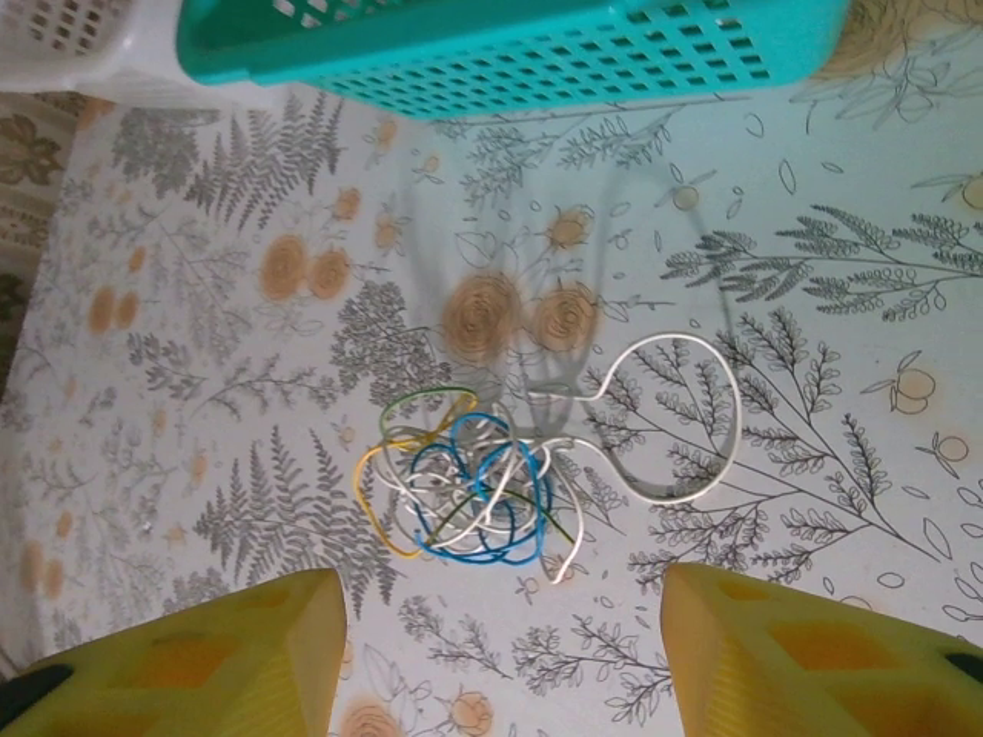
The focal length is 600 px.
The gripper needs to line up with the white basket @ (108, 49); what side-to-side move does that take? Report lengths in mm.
Left 177 millimetres.
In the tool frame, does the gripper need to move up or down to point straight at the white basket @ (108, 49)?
Up.
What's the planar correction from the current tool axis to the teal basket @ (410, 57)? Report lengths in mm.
Left 24 millimetres, up 80 millimetres.
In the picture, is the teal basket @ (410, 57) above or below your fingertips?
Above.
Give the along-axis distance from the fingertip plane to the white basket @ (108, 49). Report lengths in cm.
24.0 centimetres.
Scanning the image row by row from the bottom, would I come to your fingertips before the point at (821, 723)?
No.
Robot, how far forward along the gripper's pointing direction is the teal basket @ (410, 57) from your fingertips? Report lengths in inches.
4.8 inches.
